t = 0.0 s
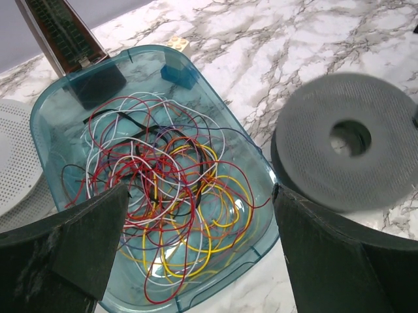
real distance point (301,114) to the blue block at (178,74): 22 cm
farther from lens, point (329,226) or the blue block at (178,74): the blue block at (178,74)
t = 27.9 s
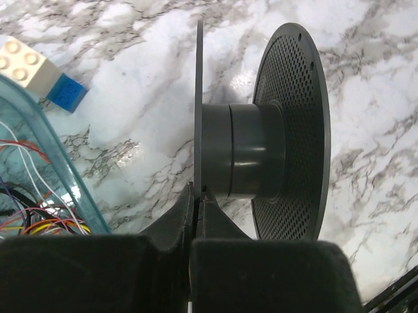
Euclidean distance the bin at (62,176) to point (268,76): 19 cm
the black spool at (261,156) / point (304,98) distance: 5 cm
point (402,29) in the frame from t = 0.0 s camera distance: 54 cm
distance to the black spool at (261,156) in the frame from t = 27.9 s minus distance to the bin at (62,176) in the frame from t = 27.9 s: -4 cm
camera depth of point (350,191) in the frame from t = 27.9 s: 36 cm
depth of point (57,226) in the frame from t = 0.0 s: 9 cm
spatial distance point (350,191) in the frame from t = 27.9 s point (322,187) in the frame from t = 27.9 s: 27 cm
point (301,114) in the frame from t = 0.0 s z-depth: 37 cm
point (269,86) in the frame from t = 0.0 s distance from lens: 48 cm
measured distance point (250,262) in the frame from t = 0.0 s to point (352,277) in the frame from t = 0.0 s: 23 cm
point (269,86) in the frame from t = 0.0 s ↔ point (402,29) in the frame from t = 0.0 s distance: 34 cm
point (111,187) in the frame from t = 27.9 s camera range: 30 cm
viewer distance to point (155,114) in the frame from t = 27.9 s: 31 cm
